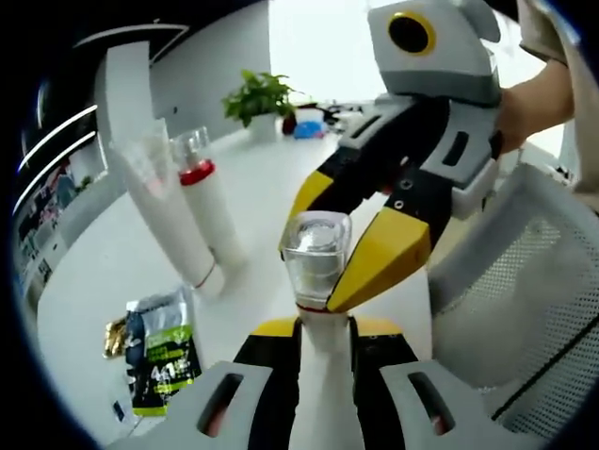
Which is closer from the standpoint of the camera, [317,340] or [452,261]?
[317,340]

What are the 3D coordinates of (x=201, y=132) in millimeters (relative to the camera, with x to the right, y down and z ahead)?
(-97, -89, 162)

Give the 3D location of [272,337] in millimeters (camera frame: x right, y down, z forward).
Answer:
(-13, 51, 81)

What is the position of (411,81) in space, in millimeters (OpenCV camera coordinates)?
(65, -89, 85)

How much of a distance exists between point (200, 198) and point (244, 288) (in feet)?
0.354

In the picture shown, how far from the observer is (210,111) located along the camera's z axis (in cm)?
221.7

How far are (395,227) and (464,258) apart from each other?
0.155 m

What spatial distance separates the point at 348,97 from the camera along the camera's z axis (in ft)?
6.093

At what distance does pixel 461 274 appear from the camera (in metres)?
0.150

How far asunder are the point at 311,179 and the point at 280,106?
2.908 feet

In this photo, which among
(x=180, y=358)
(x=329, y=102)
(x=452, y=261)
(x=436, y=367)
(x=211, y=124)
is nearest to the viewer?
(x=436, y=367)

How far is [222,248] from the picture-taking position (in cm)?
20.9

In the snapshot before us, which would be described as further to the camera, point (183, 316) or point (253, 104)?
point (253, 104)

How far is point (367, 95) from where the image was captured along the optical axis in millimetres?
1787

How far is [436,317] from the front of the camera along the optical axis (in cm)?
15.4

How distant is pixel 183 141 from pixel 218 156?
0.713m

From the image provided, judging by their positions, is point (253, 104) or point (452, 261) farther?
point (253, 104)

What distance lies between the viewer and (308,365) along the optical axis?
0.444 feet

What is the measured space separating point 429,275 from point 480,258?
0.065 meters

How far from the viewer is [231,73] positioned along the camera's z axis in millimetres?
1882

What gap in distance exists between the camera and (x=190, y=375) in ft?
0.411

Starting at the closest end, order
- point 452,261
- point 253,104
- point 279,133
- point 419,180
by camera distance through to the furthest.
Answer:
point 419,180 → point 452,261 → point 253,104 → point 279,133

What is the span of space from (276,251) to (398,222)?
202 millimetres
